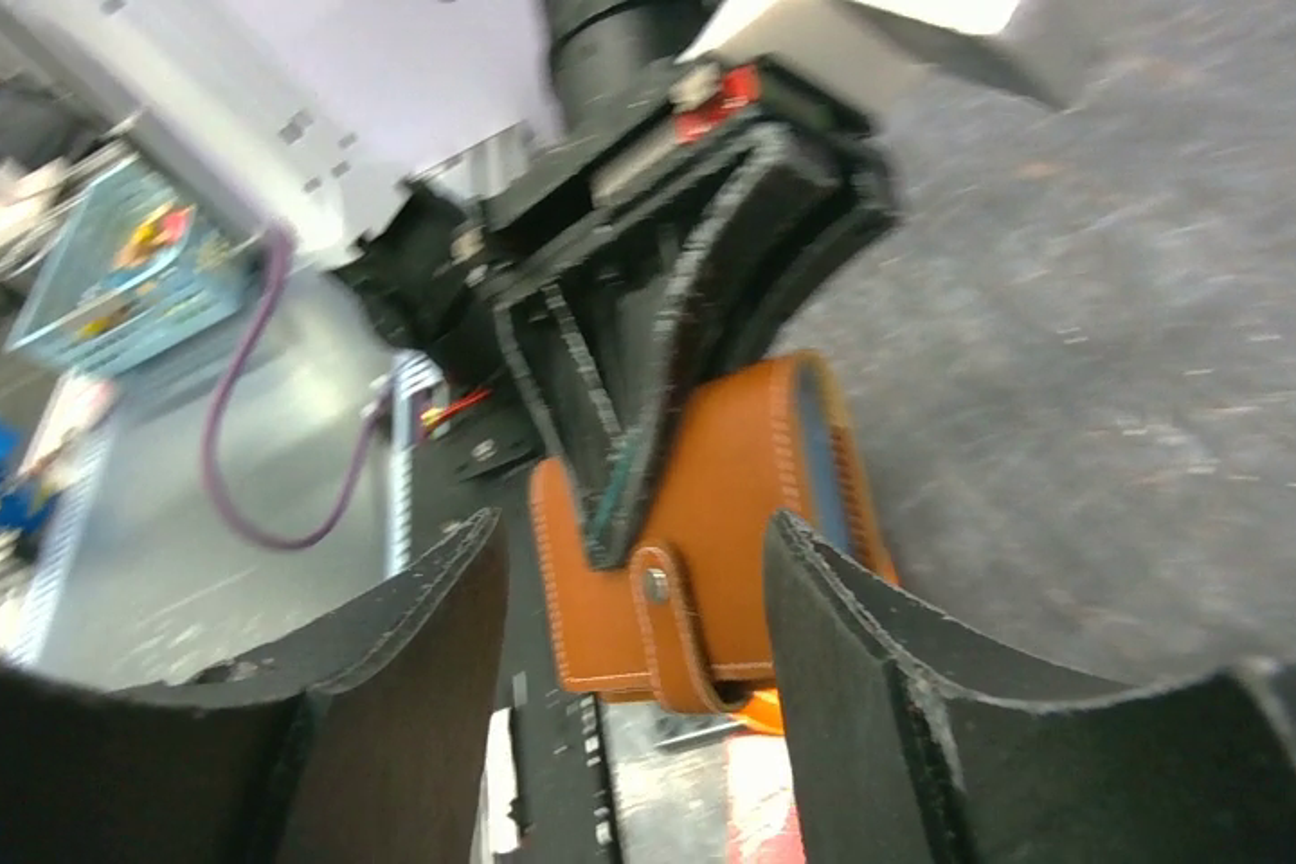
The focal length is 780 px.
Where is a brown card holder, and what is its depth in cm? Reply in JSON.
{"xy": [659, 629], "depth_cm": 19.9}
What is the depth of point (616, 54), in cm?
19.5
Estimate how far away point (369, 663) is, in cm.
7.6
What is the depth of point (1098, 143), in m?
0.461
